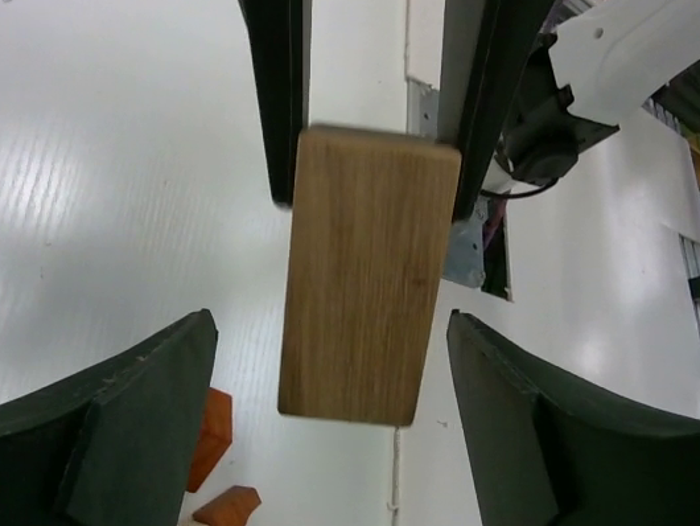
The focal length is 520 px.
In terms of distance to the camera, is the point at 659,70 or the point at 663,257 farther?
the point at 663,257

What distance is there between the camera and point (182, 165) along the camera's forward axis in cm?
35.1

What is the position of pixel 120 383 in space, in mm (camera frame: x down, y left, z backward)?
(22, 41, -93)

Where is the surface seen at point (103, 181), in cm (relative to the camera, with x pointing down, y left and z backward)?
(-5.0, 15.2, -31.8)

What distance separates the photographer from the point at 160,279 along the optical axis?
32.0cm

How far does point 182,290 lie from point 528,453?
0.278 metres

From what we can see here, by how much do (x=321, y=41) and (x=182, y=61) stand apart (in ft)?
0.455

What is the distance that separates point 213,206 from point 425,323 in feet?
0.903

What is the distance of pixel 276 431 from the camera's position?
33.2 cm

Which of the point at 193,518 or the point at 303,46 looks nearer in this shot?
the point at 303,46

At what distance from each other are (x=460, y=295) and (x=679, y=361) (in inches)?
14.99

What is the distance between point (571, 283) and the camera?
21.95 inches

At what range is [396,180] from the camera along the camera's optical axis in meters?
0.098

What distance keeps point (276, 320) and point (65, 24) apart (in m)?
0.238

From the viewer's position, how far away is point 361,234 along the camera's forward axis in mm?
101

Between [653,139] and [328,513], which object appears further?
[653,139]

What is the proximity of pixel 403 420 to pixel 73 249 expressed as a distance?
0.253 m

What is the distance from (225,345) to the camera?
1.085 ft

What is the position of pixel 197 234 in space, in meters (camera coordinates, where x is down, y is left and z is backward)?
(-0.019, 0.101, -0.343)

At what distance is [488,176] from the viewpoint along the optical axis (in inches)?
16.66

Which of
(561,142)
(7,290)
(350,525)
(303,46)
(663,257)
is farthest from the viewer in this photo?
(663,257)

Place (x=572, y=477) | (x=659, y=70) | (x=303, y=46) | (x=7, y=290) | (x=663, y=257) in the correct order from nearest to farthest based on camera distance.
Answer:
(x=572, y=477) → (x=303, y=46) → (x=7, y=290) → (x=659, y=70) → (x=663, y=257)

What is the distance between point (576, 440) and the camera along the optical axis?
0.065m
